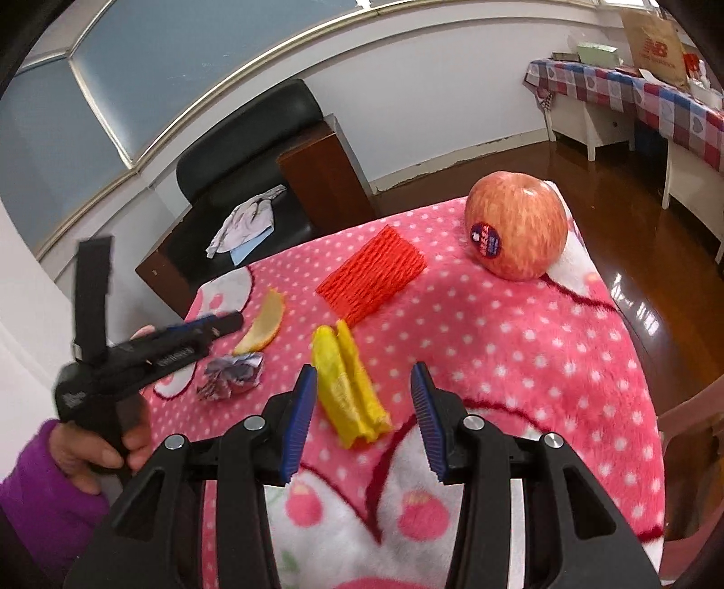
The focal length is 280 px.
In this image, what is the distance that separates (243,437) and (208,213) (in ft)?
4.36

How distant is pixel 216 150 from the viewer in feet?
3.49

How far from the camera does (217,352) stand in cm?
29.2

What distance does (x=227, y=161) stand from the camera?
109.1 cm

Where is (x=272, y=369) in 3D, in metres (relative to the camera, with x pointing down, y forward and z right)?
(0.064, 0.240, -0.083)

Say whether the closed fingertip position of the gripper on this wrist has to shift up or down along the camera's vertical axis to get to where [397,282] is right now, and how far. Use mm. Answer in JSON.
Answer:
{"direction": "up", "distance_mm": 49}

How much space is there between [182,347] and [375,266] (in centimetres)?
16.7

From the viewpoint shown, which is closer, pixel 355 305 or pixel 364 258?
pixel 355 305

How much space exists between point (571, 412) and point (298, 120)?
4.283 feet

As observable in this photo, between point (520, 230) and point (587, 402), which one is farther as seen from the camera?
point (520, 230)

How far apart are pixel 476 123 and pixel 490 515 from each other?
1.69 metres

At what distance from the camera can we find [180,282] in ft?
2.91

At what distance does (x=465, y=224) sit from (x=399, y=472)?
17.6 cm

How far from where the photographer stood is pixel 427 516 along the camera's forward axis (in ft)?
0.37

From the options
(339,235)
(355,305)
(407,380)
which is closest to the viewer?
(407,380)

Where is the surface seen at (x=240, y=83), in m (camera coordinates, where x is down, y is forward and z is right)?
(-1.045, 0.959, -0.597)

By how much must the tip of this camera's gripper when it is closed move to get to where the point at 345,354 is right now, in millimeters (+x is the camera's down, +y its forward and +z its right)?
(3, 64, -14)

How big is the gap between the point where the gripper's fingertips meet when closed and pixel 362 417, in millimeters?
42

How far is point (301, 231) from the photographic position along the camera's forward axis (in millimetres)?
794

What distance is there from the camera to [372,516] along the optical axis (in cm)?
12.5

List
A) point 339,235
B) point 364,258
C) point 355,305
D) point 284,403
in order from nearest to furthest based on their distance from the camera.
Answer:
1. point 284,403
2. point 355,305
3. point 364,258
4. point 339,235

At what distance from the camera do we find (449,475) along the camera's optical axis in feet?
0.21

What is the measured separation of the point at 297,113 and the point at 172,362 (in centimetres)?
122.6

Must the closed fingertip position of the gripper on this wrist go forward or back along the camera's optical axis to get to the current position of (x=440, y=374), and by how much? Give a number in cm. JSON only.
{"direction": "forward", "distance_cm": 4.4}

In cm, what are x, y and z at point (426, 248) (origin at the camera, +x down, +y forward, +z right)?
(-4.7, 25.2, 5.9)

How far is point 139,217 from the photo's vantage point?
46.22 inches

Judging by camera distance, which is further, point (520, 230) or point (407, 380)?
point (407, 380)
